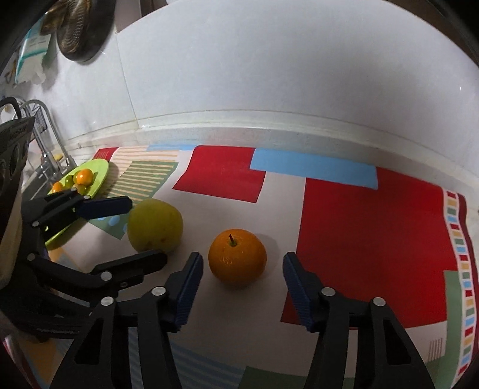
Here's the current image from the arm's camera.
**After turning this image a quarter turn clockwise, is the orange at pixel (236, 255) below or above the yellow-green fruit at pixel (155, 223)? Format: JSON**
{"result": "below"}

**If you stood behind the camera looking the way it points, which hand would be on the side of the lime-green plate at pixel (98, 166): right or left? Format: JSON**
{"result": "left"}

